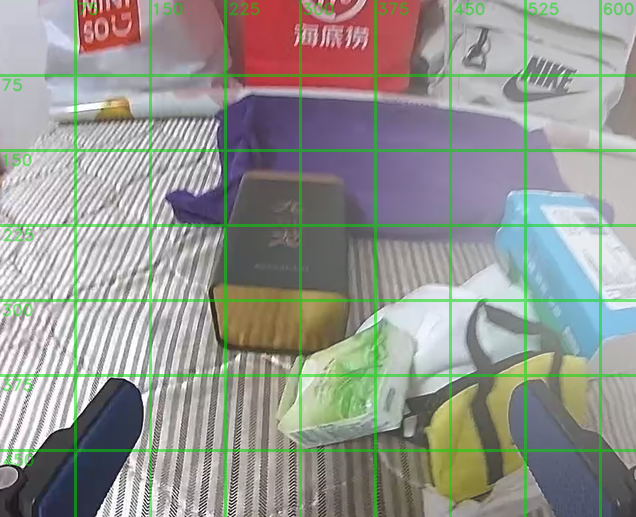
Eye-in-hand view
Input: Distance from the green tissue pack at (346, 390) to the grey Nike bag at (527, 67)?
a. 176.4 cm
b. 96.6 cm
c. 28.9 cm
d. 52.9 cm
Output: d.
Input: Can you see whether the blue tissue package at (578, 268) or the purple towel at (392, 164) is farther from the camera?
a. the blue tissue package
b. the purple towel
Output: b.
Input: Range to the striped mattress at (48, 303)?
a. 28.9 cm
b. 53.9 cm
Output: a.
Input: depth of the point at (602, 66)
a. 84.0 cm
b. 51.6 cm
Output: b.
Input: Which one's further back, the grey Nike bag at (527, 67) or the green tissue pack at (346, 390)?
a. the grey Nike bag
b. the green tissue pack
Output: a.
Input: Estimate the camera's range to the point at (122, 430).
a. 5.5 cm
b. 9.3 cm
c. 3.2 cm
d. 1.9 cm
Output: b.
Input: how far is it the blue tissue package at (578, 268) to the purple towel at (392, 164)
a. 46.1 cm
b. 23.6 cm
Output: b.
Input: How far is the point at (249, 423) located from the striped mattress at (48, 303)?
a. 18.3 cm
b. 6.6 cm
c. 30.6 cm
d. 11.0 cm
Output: a.
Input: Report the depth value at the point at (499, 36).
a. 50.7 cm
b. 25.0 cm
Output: a.
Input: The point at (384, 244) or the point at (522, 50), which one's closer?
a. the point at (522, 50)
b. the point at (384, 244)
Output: b.
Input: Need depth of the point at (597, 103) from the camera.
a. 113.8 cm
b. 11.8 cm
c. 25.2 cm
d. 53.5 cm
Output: d.
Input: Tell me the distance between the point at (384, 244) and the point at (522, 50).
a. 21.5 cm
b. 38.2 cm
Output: b.
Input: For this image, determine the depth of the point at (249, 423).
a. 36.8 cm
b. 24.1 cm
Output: b.
